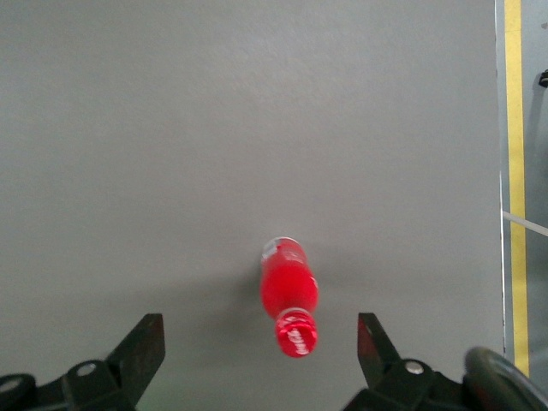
How far is it from the fingertips to the bottle at (288,282)?

Something like 0.124 m.

